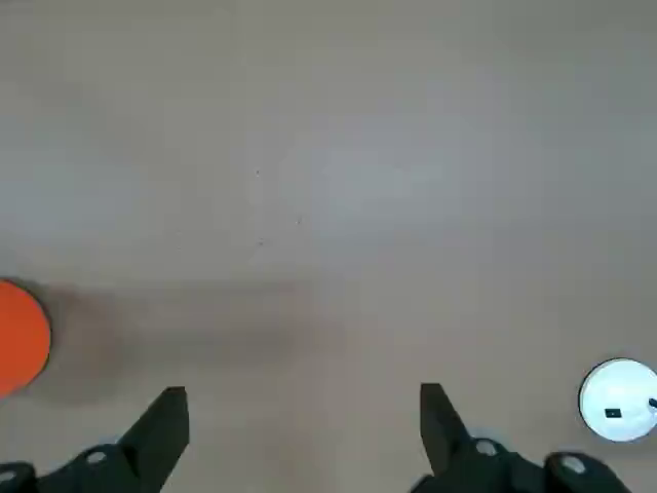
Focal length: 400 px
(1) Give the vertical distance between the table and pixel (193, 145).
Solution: 0cm
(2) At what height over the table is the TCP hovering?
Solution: 48cm
